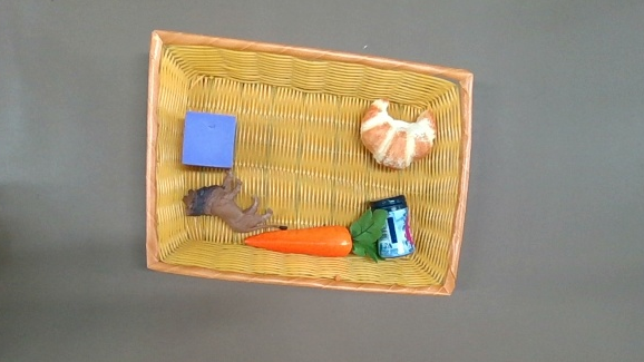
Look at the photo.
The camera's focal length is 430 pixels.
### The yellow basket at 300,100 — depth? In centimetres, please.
57.9cm

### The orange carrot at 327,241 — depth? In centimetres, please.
57.0cm

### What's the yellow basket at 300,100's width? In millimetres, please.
396mm

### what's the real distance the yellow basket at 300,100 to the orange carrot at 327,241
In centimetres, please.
19.2cm

